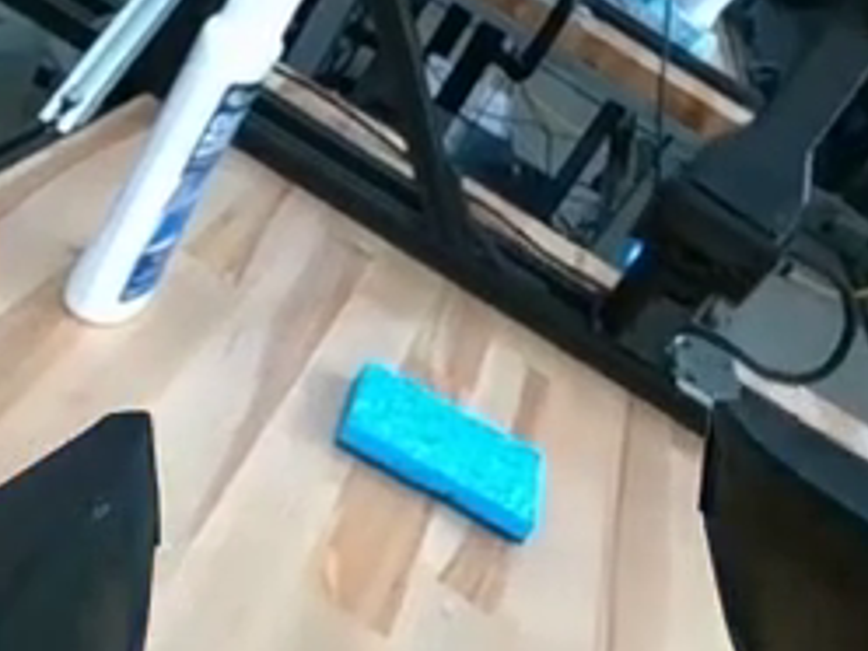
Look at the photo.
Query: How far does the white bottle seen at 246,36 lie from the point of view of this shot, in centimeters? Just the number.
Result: 46.9
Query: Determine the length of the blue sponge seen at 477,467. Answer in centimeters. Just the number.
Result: 10.2
